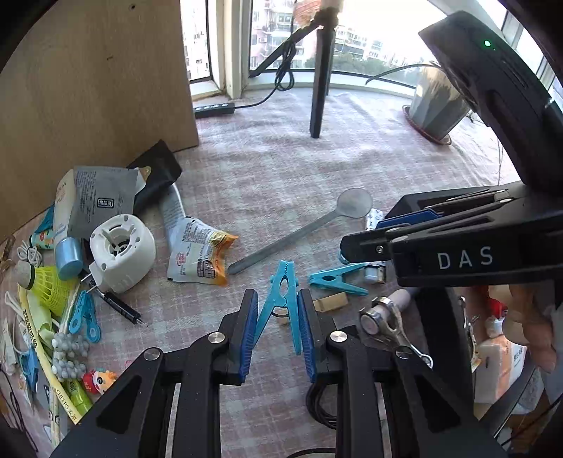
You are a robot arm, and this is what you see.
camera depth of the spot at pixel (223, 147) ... 25cm
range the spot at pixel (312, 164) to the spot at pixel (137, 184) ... 20cm
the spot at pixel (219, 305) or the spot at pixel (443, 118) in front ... the spot at pixel (219, 305)
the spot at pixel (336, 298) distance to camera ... 17cm
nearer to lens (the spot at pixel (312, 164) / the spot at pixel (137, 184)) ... the spot at pixel (137, 184)
